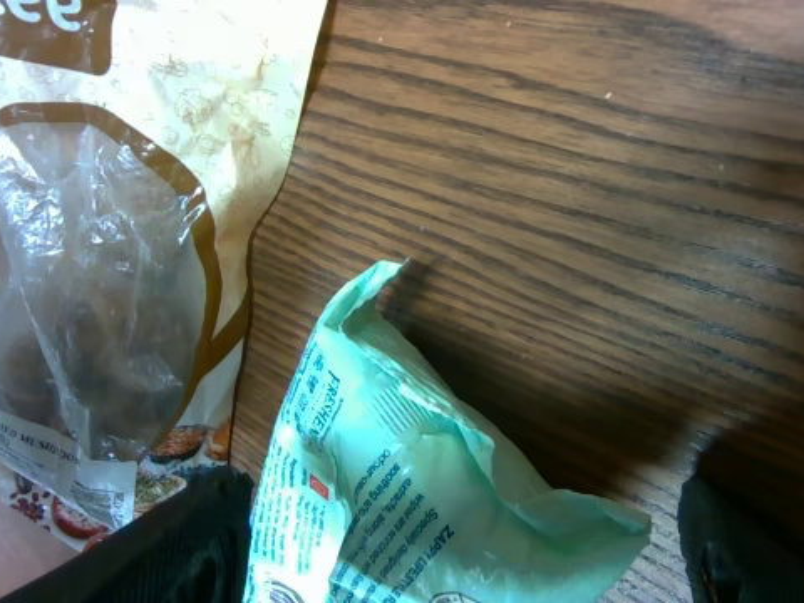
Input: How far laterally do the gripper fingers have to travel to be aligned with the mint-green packet? [cm]
Output: left: 1 cm
